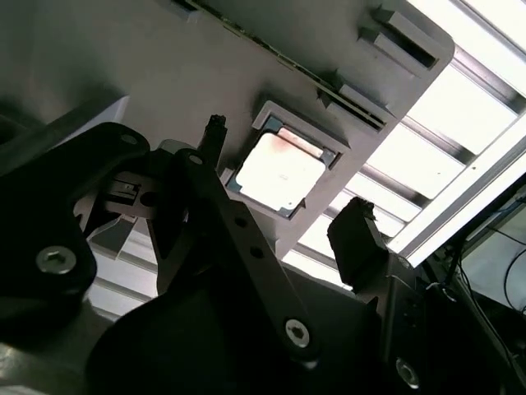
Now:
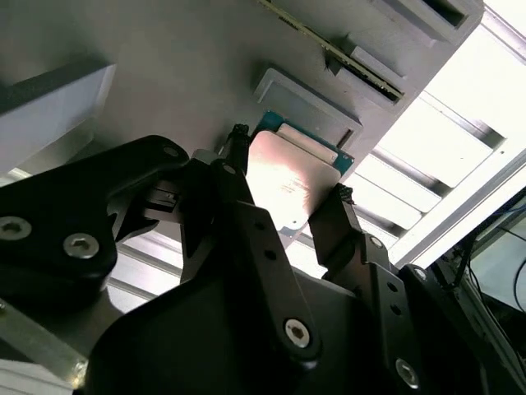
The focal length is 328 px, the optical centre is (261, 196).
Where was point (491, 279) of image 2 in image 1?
[482, 277]
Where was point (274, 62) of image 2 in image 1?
[273, 94]
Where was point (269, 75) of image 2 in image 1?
[267, 107]
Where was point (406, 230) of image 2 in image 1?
[391, 238]
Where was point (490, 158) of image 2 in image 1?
[463, 173]
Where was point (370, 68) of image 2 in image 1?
[355, 102]
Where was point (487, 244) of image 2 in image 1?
[478, 244]
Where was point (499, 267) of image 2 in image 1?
[489, 266]
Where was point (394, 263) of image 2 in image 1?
hidden
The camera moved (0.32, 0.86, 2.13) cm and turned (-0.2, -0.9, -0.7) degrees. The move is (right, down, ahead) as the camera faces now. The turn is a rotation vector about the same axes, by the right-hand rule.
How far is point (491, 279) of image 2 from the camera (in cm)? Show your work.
In image 1: (482, 277)
Lens distortion: small
With the camera's turn undone = (482, 277) rotated by (0.2, 0.9, 0.7) degrees = (488, 279)
Shift in x = 488 - 491 = -3 px, too small to triangulate
Estimated depth ≈ 120.1 cm
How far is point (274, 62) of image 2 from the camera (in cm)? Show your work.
In image 1: (273, 94)
Lens distortion: small
With the camera's turn undone = (273, 94) rotated by (0.2, 0.9, 0.7) degrees = (279, 93)
Shift in y = 93 - 62 = 31 px
Pixels from centre = 93 - 196 = -103 px
Depth = (focal length · move down - pixels from centre · move ahead) / shift = (328 · 0.86 - (-103) · 2.13) / 31 = (282.08 - (-219.39)) / 31 = 501.47 / 31 = 16.2 cm
